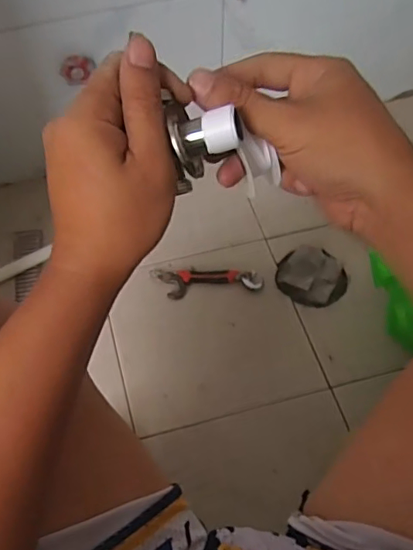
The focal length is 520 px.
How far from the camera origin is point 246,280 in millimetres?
881

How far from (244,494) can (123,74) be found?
58.3 cm

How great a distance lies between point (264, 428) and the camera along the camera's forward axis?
2.480ft

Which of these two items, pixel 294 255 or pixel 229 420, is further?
pixel 294 255

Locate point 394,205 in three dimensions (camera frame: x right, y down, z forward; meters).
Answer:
(0.102, -0.036, 0.292)

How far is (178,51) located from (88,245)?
0.720 metres

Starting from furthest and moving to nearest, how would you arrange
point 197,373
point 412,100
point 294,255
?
point 412,100 → point 294,255 → point 197,373

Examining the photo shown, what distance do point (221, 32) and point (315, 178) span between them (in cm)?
70.8

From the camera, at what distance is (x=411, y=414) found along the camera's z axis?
0.370 metres

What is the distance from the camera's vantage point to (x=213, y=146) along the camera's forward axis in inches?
11.82

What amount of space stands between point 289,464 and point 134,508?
1.331ft

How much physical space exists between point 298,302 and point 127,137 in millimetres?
628

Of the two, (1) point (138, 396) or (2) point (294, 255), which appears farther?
(2) point (294, 255)

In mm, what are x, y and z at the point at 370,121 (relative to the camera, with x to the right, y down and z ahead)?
(91, -83, 302)

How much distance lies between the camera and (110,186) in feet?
0.916

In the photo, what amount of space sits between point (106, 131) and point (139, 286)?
0.605 metres

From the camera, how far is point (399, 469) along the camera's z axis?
367 mm

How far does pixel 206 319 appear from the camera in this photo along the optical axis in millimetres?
852

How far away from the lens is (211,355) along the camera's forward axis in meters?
0.818

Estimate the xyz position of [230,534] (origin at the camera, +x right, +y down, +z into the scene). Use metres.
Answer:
(0.020, 0.223, 0.425)

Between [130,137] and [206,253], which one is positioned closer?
[130,137]

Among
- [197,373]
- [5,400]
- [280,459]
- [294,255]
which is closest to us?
[5,400]

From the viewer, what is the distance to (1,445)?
255 mm
